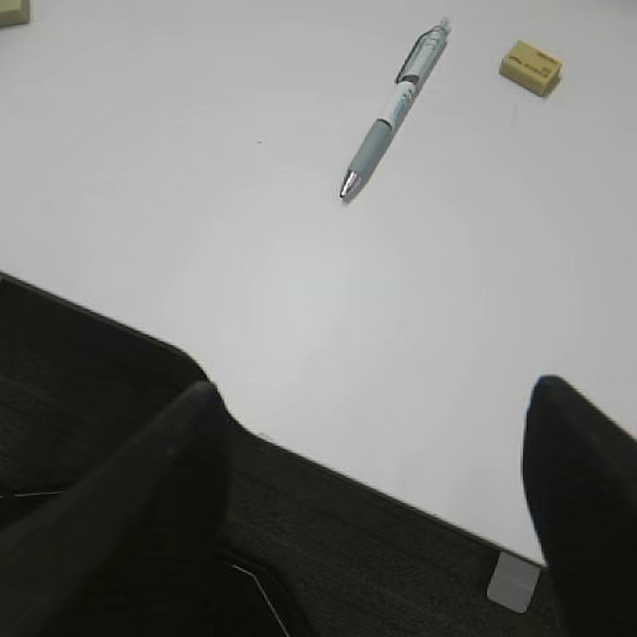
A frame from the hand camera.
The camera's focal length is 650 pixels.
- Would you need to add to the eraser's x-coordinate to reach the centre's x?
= no
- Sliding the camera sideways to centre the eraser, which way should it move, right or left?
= right
